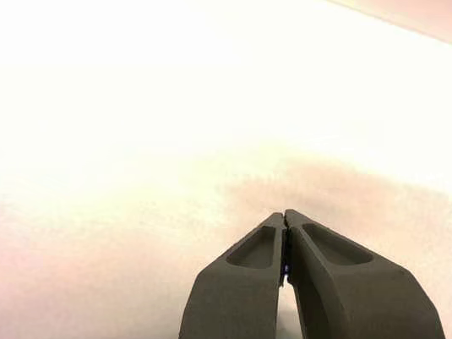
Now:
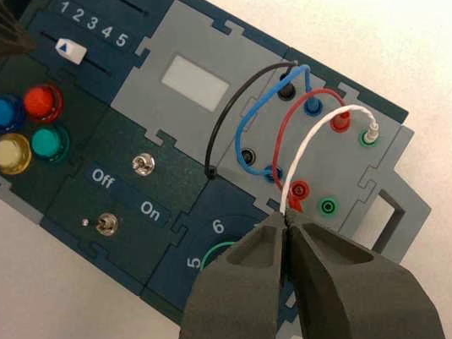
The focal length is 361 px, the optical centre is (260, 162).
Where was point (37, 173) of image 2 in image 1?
out of view
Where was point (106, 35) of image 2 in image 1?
out of view
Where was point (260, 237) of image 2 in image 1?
on the gripper
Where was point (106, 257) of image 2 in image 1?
out of view
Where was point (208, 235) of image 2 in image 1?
out of view
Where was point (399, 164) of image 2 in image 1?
out of view
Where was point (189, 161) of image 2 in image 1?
out of view
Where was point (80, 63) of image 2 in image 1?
out of view
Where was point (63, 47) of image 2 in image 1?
out of view
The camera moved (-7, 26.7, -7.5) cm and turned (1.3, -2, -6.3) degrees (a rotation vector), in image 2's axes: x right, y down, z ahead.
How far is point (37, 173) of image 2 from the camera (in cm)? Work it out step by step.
Same point in image 1: out of view, so can't triangulate
Depth by eye ≈ 28.4 cm
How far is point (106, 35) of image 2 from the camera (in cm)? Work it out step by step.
Same point in image 1: out of view, so can't triangulate
Depth by eye ≈ 28.5 cm
